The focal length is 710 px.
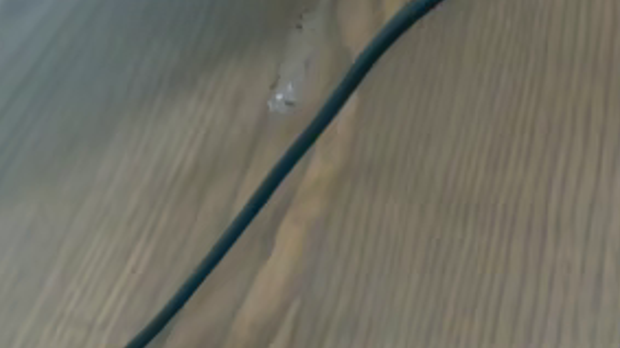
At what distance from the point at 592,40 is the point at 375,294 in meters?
0.154

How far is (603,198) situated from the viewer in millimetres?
278

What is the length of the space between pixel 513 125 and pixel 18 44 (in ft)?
1.040

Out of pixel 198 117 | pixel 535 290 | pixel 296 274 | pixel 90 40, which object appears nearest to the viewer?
pixel 535 290

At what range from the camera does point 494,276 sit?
0.269 metres

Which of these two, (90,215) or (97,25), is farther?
(97,25)

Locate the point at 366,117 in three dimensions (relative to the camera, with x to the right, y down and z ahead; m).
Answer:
(0.026, -0.026, 0.337)

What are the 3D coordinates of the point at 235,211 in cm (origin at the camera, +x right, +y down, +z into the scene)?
(-3.4, 1.7, 32.3)

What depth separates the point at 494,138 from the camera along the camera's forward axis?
0.310 meters

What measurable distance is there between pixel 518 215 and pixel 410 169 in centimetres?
5.1

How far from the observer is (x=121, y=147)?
0.370m

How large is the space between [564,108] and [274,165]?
0.419 ft

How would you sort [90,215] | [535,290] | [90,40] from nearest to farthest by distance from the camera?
[535,290], [90,215], [90,40]

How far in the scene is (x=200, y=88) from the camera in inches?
15.02

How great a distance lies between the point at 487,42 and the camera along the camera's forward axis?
1.134 ft

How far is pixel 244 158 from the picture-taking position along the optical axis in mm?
342

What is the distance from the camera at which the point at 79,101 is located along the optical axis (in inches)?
15.87

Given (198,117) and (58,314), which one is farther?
(198,117)

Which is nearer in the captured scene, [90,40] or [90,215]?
[90,215]

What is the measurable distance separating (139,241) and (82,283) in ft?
0.106

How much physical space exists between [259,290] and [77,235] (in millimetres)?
106

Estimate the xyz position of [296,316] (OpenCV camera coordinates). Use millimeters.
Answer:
(-6, 57, 281)

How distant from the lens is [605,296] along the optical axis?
0.254m
